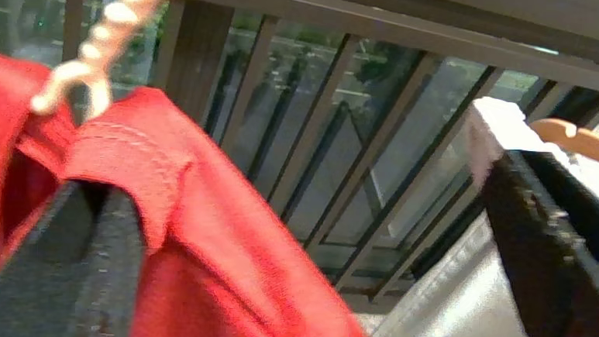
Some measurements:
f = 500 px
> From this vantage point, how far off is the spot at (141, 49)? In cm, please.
71.5 cm
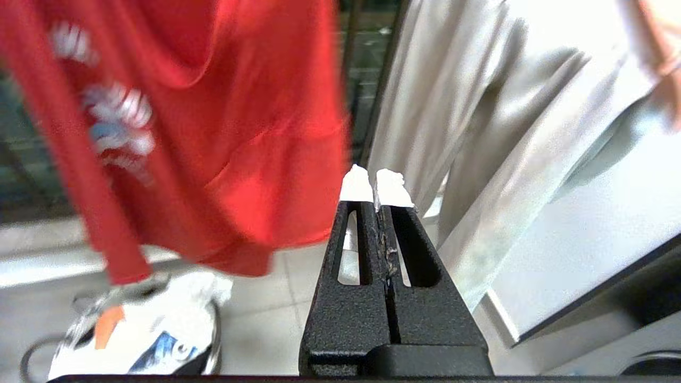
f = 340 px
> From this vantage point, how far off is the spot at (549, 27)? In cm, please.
32.9 cm
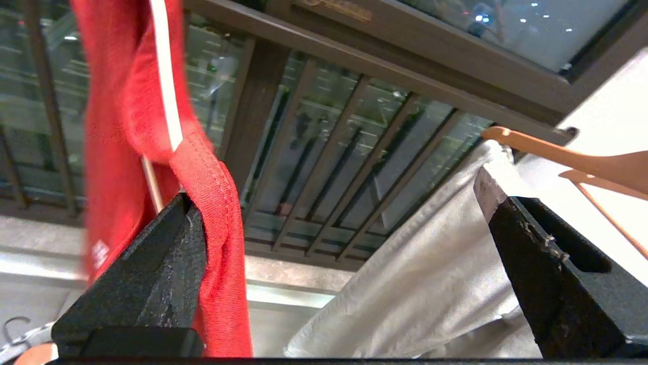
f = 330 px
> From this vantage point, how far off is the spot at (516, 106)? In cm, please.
83.7 cm
